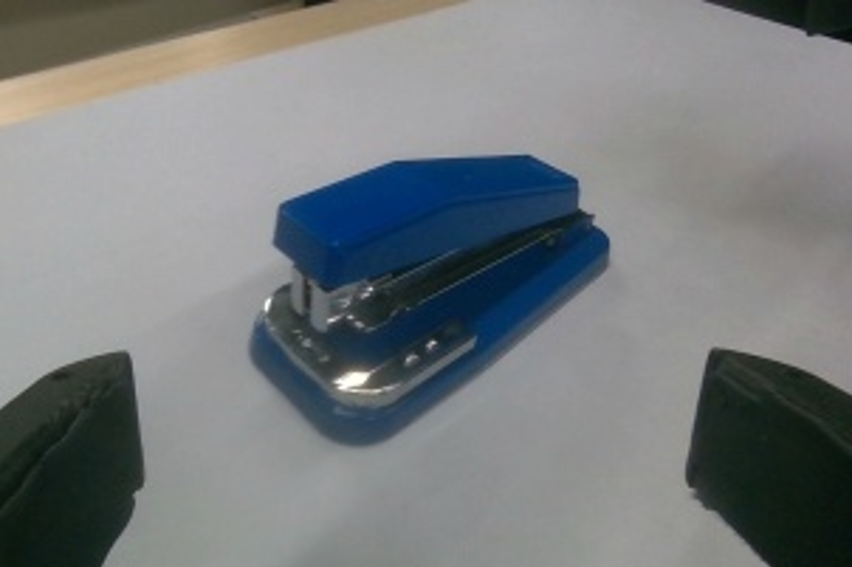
the stapler at 438,246 len (m): 0.115
the stapler at 438,246 depth estimate (m): 0.168
